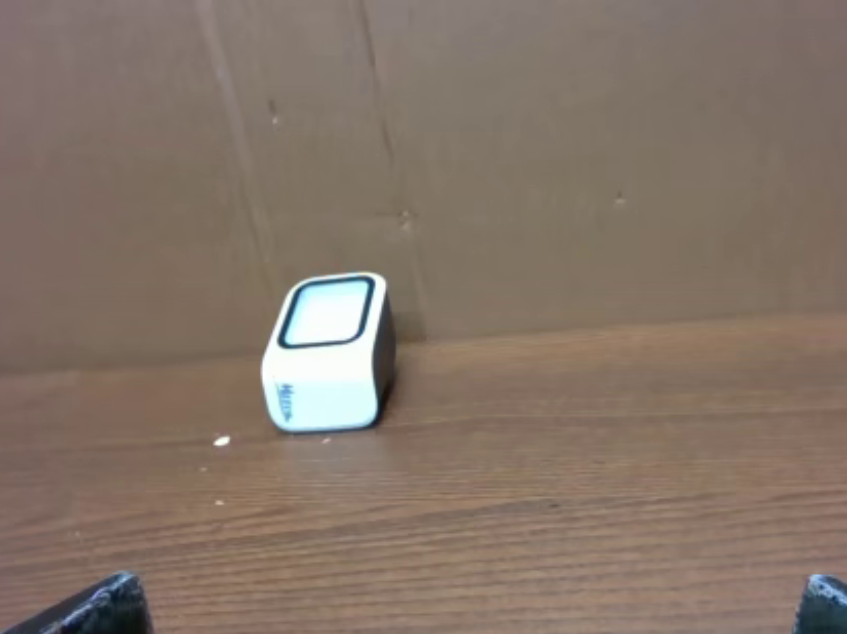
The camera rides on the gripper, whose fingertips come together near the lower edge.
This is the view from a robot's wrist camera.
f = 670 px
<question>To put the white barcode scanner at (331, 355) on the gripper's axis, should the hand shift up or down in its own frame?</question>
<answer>Down</answer>
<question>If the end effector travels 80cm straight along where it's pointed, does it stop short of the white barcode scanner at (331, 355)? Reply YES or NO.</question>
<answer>NO</answer>
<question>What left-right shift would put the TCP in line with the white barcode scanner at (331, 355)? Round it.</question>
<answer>Left by 11cm</answer>
